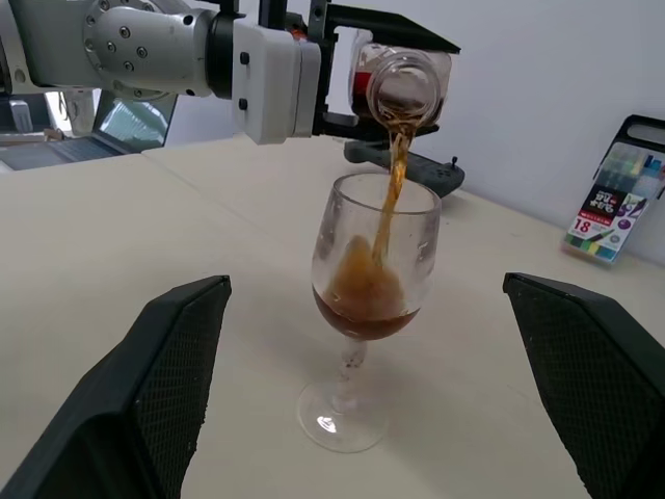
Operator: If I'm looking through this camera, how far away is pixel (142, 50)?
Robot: 23.2 cm.
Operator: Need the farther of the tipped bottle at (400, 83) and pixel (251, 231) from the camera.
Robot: Pixel (251, 231).
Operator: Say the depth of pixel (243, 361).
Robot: 32.7 cm.
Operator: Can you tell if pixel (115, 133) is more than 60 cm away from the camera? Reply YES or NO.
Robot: YES.
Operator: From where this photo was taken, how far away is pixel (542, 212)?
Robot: 66.6 cm.
